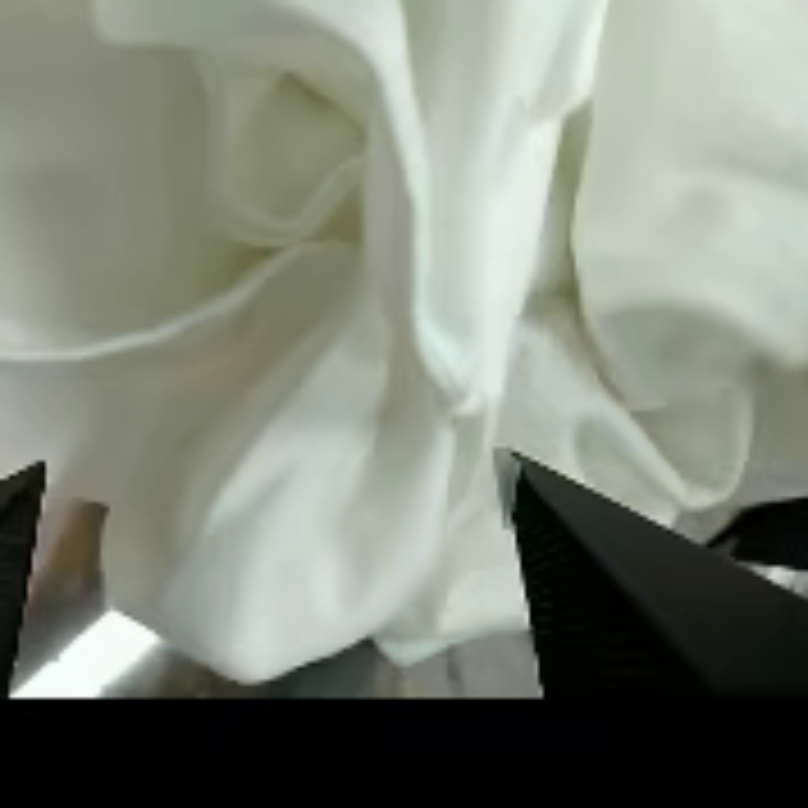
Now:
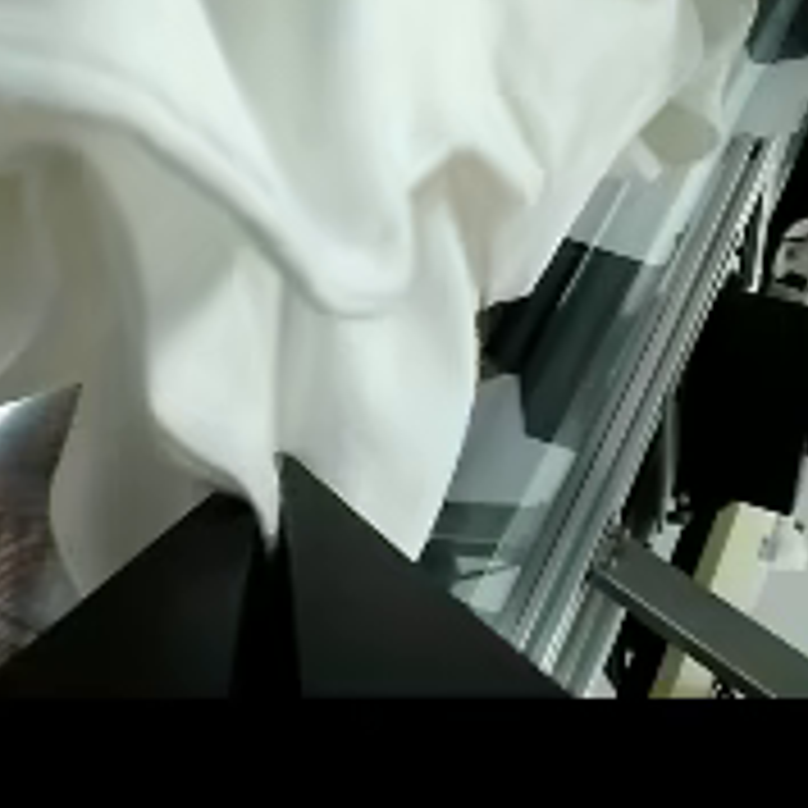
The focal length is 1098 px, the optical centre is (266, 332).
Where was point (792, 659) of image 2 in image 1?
out of view
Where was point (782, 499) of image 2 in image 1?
out of view
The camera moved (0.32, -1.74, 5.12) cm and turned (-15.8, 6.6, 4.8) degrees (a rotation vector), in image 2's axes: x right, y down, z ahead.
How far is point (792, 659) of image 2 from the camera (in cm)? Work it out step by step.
In image 1: out of view, so can't triangulate
Estimated depth ≈ 52.9 cm
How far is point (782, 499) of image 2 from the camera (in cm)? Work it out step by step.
In image 1: out of view, so can't triangulate
Estimated depth ≈ 68.8 cm
